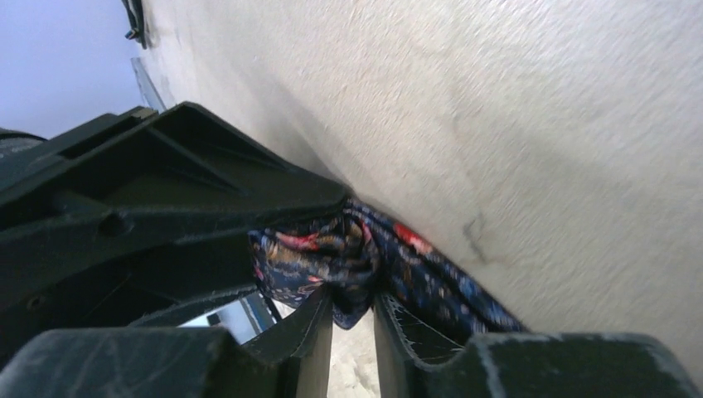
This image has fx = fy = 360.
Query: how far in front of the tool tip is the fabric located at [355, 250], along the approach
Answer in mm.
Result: Approx. 5 millimeters.
